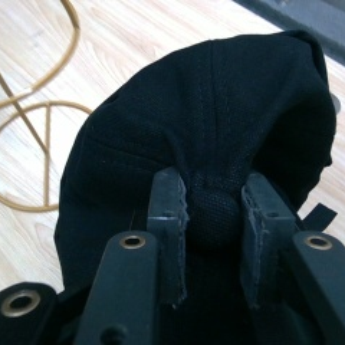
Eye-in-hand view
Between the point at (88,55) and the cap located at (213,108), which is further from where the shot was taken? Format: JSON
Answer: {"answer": "point at (88,55)"}
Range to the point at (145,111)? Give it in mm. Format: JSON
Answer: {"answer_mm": 114}
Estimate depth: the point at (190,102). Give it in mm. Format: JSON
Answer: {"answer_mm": 112}
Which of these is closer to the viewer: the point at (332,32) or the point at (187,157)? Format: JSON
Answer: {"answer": "point at (187,157)"}
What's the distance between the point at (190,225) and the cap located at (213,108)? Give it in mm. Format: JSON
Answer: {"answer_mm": 42}
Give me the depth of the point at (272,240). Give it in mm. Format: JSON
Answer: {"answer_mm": 78}
